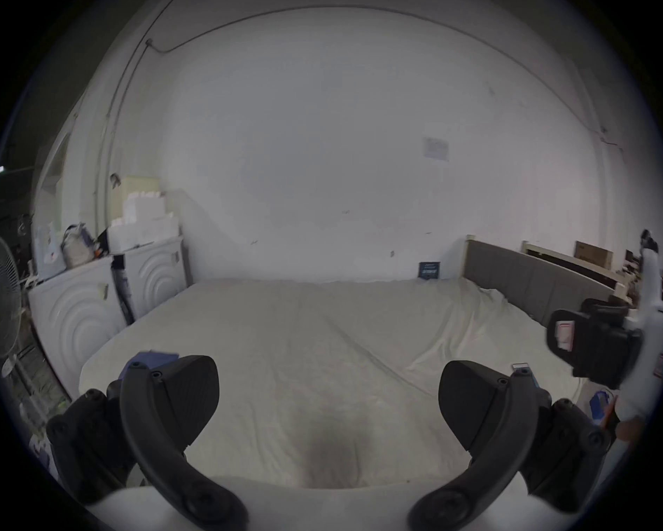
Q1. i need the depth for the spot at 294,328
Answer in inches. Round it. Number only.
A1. 30

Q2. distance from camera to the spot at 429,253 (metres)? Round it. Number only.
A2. 1.37

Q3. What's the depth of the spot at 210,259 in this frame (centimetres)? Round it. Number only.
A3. 139

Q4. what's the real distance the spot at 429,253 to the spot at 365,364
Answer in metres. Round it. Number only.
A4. 1.10

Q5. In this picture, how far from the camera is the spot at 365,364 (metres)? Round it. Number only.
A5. 0.56

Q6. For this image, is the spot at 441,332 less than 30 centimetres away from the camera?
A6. Nope

